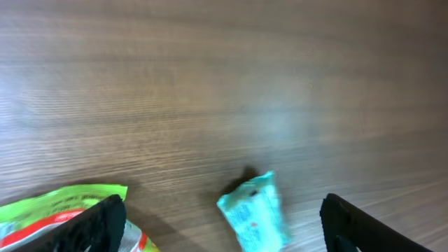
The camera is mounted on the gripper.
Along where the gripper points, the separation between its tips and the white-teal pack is 11.6 cm.
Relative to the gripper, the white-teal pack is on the right.
